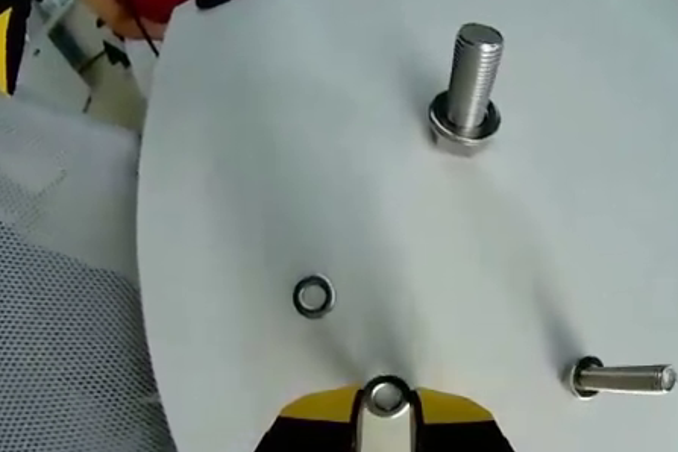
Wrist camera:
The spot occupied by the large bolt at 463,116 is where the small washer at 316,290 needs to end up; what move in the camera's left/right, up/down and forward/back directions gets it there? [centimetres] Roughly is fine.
right: 7 cm, then up: 8 cm, then back: 1 cm
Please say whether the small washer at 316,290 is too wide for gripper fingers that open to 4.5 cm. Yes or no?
no
